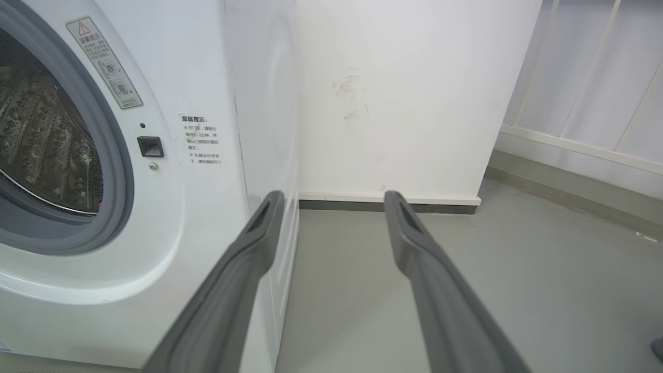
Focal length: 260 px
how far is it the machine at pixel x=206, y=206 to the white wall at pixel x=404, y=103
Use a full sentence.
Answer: The 3D distance between the machine at pixel x=206, y=206 and the white wall at pixel x=404, y=103 comes to 716 millimeters.
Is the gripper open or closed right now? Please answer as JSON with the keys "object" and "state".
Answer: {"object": "gripper", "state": "open"}
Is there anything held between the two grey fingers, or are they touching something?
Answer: The fingers aren't holding anything, and they don't appear to be touching anything.
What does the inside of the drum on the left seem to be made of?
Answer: It seems to be made of metal.
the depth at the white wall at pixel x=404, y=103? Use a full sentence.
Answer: The distance between the lens and the white wall at pixel x=404, y=103 is 822 millimeters.
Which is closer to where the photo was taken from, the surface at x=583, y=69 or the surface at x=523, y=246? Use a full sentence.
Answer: The nearer to the camera, of the surface at x=583, y=69 and the surface at x=523, y=246, is the surface at x=523, y=246.
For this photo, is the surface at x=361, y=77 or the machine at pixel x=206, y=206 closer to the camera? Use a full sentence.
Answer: Out of the surface at x=361, y=77 and the machine at pixel x=206, y=206, closest to the camera is the machine at pixel x=206, y=206.
